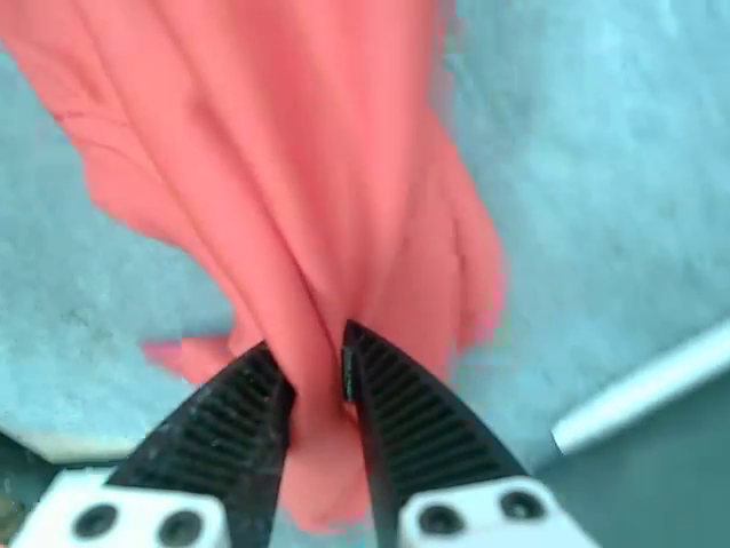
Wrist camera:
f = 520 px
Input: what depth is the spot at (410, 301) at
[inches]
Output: Depth: 6.8 in.
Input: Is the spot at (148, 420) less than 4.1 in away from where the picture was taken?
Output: nope
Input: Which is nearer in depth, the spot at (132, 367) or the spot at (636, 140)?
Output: Going with the spot at (636, 140).
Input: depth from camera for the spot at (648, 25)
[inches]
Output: The camera is 5.7 in from the spot at (648, 25).
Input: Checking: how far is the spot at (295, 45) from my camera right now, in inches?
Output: That's 5.4 in.
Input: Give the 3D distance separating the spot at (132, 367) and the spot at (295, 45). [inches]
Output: Just about 6.1 in.
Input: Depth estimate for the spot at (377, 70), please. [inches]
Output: It's roughly 5.5 in from the lens.
